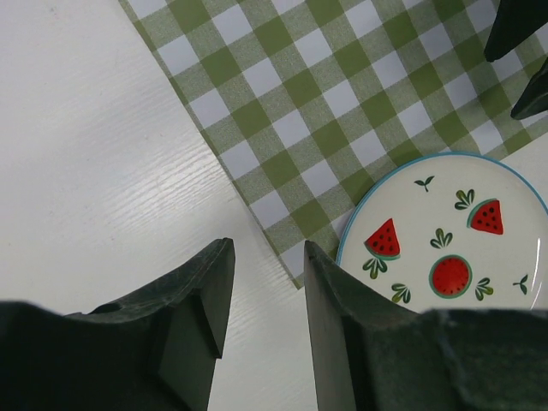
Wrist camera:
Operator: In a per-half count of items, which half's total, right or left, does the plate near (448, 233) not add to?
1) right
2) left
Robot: 2
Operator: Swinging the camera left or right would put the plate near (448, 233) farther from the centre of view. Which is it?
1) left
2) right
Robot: 1
